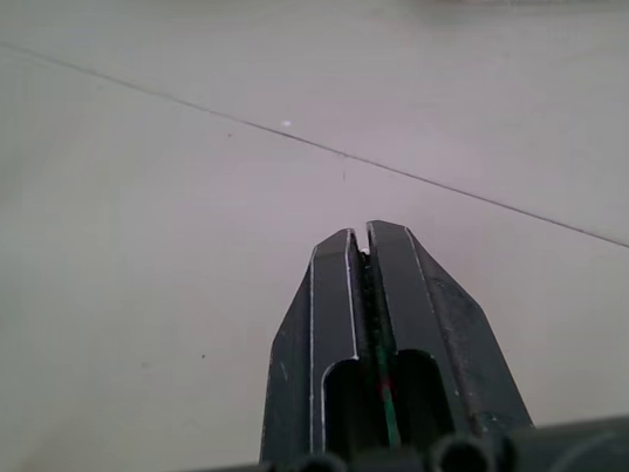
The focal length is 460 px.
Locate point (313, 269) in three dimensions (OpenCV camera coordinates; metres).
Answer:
(0.000, 0.006, 0.077)

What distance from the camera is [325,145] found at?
0.855 ft

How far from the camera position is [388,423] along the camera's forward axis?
6.1 centimetres

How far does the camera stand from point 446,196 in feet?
0.727

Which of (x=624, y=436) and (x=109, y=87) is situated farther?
(x=109, y=87)

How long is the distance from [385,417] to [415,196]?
173mm

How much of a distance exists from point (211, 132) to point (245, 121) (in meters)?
0.023

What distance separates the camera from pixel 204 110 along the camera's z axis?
29.5 centimetres

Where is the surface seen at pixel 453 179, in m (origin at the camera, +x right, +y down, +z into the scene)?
(0.070, -0.028, 0.229)

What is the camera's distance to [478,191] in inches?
8.71

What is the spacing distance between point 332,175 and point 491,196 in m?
0.081

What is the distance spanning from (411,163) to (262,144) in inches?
3.42

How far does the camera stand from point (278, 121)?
28.3 centimetres

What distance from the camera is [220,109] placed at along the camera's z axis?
300 mm

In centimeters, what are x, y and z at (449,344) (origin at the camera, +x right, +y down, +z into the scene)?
(1.8, 1.5, 6.2)

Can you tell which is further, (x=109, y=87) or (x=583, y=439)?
(x=109, y=87)

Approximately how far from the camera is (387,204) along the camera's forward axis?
221 mm

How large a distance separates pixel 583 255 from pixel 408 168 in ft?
0.303

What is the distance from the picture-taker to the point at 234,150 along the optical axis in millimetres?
265
